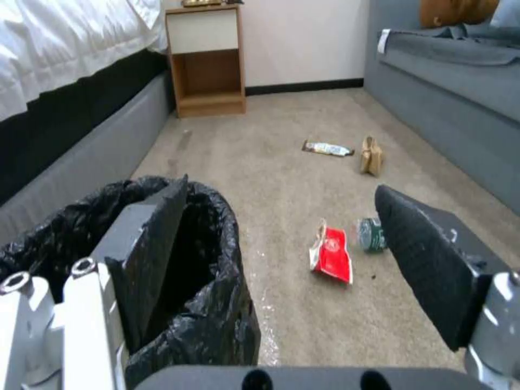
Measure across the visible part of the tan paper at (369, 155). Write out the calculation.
True size ≈ 7.9 cm
Opposite edges: (361, 155), (382, 157)
Size in pixels = √((382 − 361)² + (157 − 155)²) = 21 px
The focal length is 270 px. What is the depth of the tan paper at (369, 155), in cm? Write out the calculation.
Distance = focal length × true size / size in pixels = 270 × 7.9 / 21 = 101.6 cm
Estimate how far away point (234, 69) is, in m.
1.693
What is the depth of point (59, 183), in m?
0.675
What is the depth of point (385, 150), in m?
1.105
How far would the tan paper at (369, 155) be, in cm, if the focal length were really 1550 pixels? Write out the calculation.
Distance = focal length × true size / size in pixels = 1550 × 7.9 / 21 = 583.1 cm
